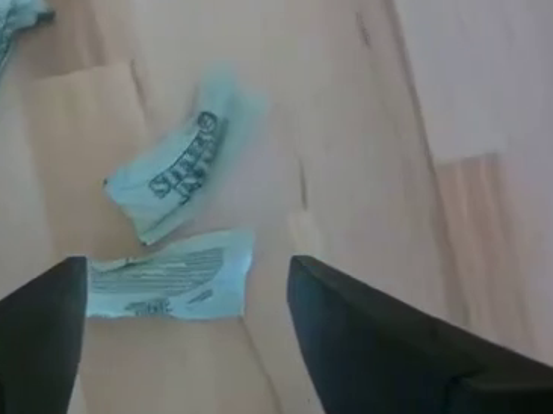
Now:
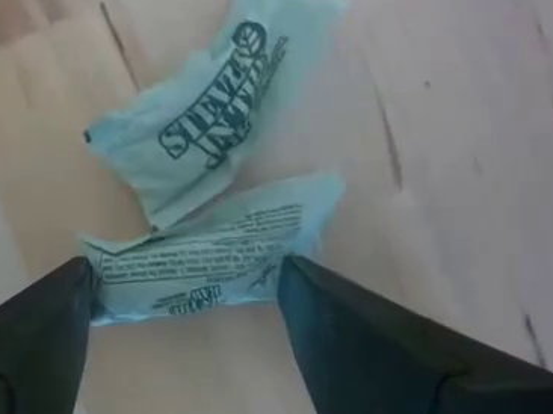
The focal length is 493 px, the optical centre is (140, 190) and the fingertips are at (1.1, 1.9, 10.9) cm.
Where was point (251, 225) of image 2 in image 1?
[191, 260]
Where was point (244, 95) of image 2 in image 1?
[204, 158]
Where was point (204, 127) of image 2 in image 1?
[180, 178]
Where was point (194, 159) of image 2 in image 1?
[171, 198]
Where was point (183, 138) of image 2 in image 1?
[166, 185]
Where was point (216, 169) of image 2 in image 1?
[184, 204]
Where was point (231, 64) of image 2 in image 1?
[197, 139]
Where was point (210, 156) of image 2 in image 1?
[182, 196]
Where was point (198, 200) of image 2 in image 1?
[172, 225]
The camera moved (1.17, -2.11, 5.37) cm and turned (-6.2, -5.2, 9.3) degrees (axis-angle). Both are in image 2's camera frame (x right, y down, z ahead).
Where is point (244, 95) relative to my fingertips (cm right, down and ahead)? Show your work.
In image 1: (204, 158)
Lens distortion: small
Without the rotation = (204, 158) rotated by (6.2, 5.2, -9.3) degrees = (241, 89)
Disparity in y = 89 − 95 = -6 px, too small to triangulate
Depth by eye ≈ 10.1 cm
Right of the camera = (x − centre x) × depth ÷ focal length = (244 − 140) × 10.1 ÷ 493 = 2.1 cm
Down from the camera = (y − centre y) × depth ÷ focal length = (95 − 190) × 10.1 ÷ 493 = -1.9 cm
Offset = (right, down, depth) − fingertips = (2.1, -1.9, 10.1) − (1.1, 1.9, 10.9) = (1.0, -3.8, -0.8) cm
Between the fingers? no
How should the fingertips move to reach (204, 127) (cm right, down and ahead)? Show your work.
In image 1: (180, 178)
Lens distortion: small
Without the rotation = (180, 178) rotated by (6.2, 5.2, -9.3) degrees = (219, 114)
Disparity in x = 219 − 204 = 15 px
Pixels from centre = 219 − 140 = 79 px
Depth = (focal length × move right − pixels from centre × move ahead) ÷ disparity = (493 × 1.17 − 79 × 5.37) ÷ 15 = (576.81 − 424.23) ÷ 15 = 152.58 ÷ 15 = 10.2 cm
Right of the camera = (x − centre x) × depth ÷ focal length = (204 − 140) × 10.2 ÷ 493 = 1.3 cm
Down from the camera = (y − centre y) × depth ÷ focal length = (127 − 190) × 10.2 ÷ 493 = -1.3 cm
Offset = (right, down, depth) − fingertips = (1.3, -1.3, 10.2) − (1.1, 1.9, 10.9) = (0.2, -3.2, -0.7) cm
Between the fingers? no
